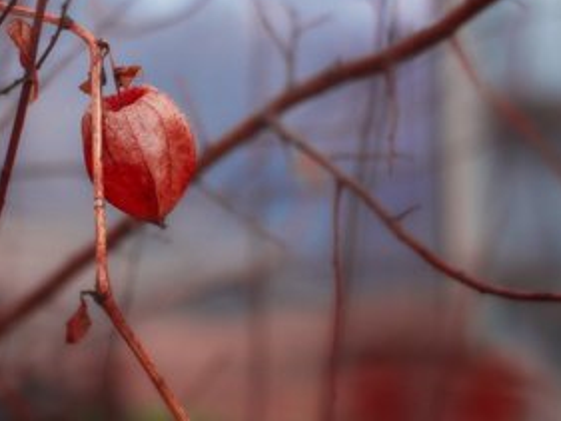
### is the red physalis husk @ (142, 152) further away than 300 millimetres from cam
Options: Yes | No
Yes

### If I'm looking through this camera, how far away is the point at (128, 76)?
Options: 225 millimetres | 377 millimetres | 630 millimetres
630 millimetres

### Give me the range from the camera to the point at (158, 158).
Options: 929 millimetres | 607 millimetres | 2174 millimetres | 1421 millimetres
607 millimetres

